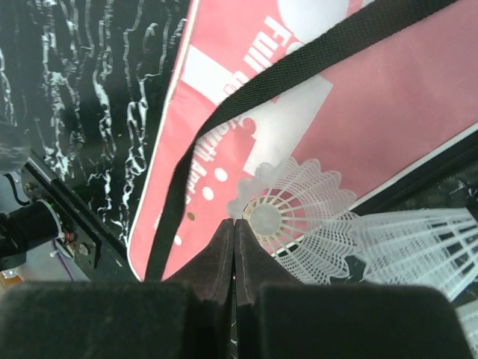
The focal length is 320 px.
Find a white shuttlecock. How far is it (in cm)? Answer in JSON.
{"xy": [428, 247], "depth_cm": 15.3}
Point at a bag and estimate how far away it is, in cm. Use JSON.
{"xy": [404, 93], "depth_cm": 15.8}
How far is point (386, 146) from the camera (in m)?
0.171
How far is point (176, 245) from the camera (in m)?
0.316
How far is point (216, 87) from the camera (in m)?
0.216
